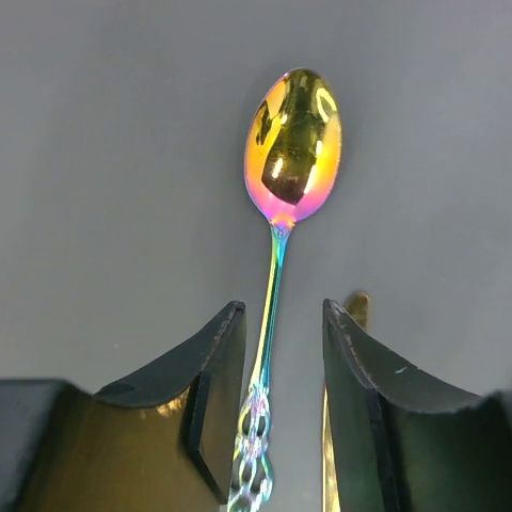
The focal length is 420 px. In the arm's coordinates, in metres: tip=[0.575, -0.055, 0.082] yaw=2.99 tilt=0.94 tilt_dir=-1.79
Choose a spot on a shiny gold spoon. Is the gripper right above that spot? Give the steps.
Shiny gold spoon: pixel (294, 144)
Where the gripper would land: (273, 303)
Gap right in the picture ≈ 0.007 m
Gap up in the picture ≈ 0.068 m
Picture right, in the arm's axes = (cos(yaw), sin(yaw)) = (cos(2.99), sin(2.99)) = (-0.989, 0.151)
Picture up, in the arm's axes = (-sin(yaw), cos(yaw)) = (-0.151, -0.989)
Move = gap right × picture right + gap up × picture up = 0.007 × (-0.989, 0.151) + 0.068 × (-0.151, -0.989) = (-0.017, -0.066) m
Target = tip + move = (0.575, -0.055) + (-0.017, -0.066) = (0.558, -0.121) m
Length of the move = √((-0.017)² + (-0.066)²) = 0.068 m
Lined up (within 0.02 m)? 0.068 ≥ 0.02, so no
